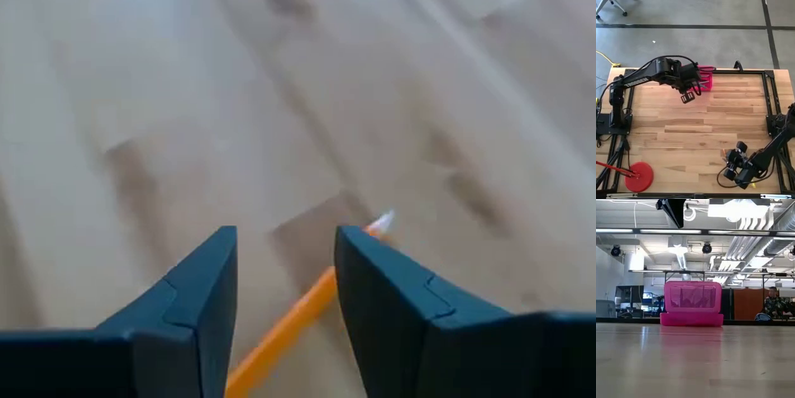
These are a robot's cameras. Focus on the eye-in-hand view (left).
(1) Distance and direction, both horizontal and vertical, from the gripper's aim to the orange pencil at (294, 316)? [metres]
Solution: Right 0.007m, down 0.045m
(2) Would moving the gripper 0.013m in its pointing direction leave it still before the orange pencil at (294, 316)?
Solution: Yes
